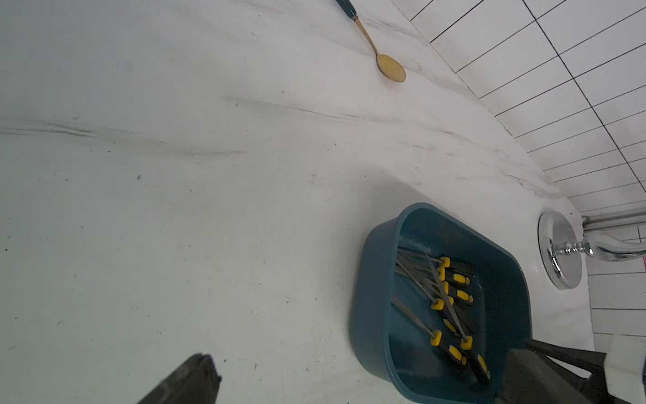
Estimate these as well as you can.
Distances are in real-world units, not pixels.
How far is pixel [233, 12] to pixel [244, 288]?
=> The distance is about 9.7 in.
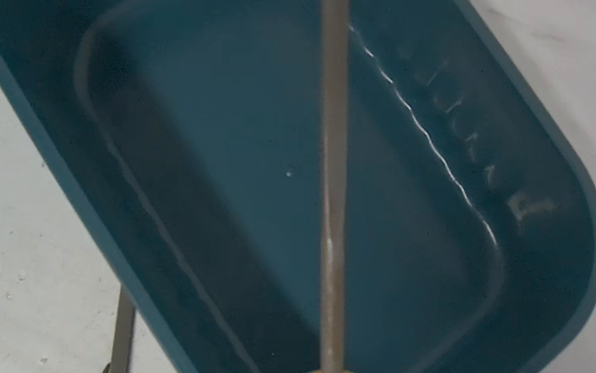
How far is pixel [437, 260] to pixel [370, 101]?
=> The distance is about 3.3 in.
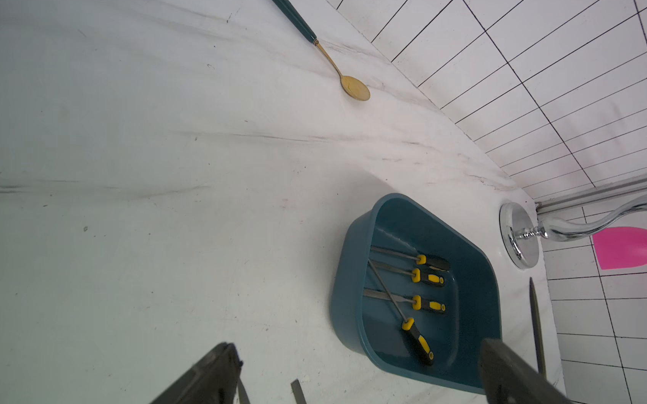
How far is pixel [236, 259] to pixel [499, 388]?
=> The distance is about 8.1 in.
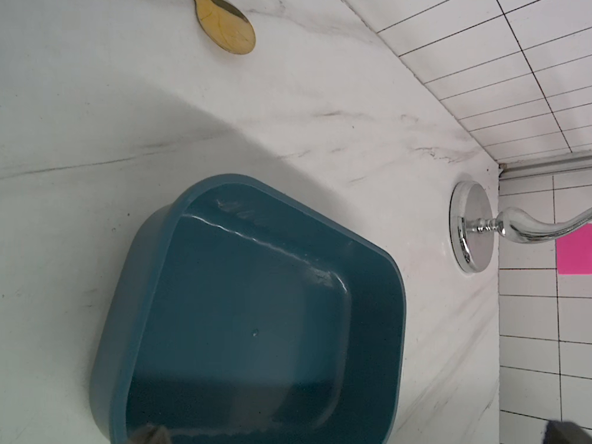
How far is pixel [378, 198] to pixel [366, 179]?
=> The distance is about 1.2 in.
